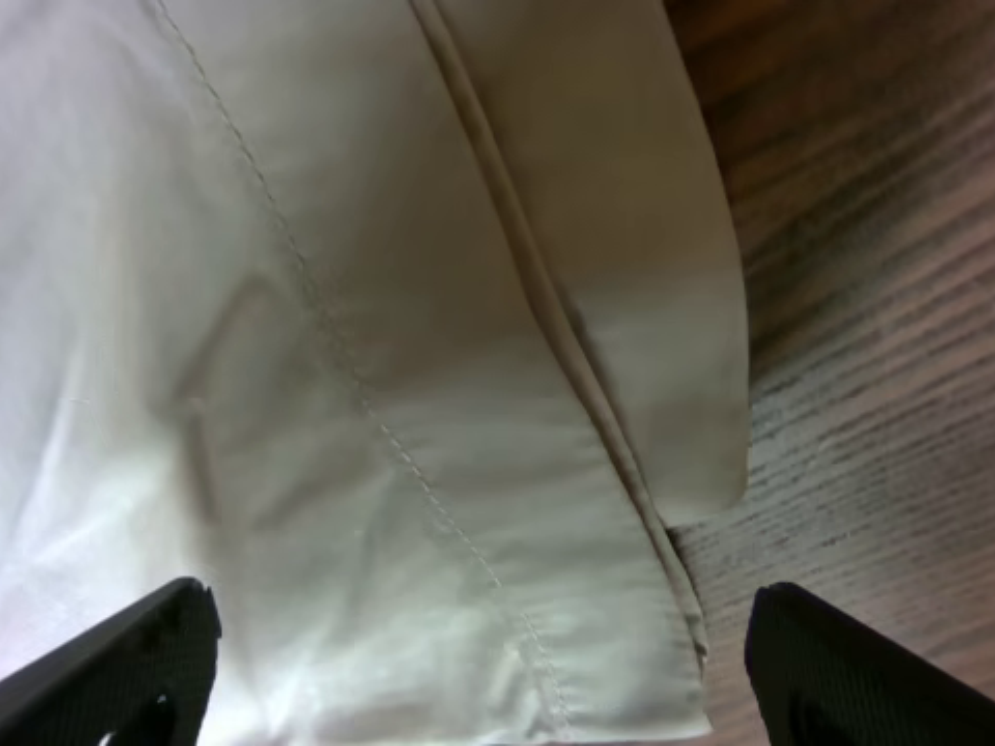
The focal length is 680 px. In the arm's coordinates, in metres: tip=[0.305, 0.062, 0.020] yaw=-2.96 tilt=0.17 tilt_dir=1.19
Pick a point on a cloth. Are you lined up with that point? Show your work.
Cloth: pixel (287, 301)
Going straight down, the gripper lands at: (495, 488)
Gap right in the picture ≈ -0.034 m
Gap up in the picture ≈ 0.033 m
Picture right, in the arm's axes = (cos(yaw), sin(yaw)) = (cos(-2.96), sin(-2.96)) = (-0.984, -0.181)
Picture up, in the arm's axes = (-sin(yaw), cos(yaw)) = (0.181, -0.984)
Move = gap right * picture right + gap up * picture up = -0.034 * (-0.984, -0.181) + 0.033 * (0.181, -0.984) = (0.039, -0.026) m
Goal = tip + move = (0.305, 0.062) + (0.039, -0.026) = (0.344, 0.036) m
Length of the move = sqrt(0.039^2 + (-0.026)^2) = 0.047 m
Lined up (within 0.02 m)? 0.047 >= 0.02, so no
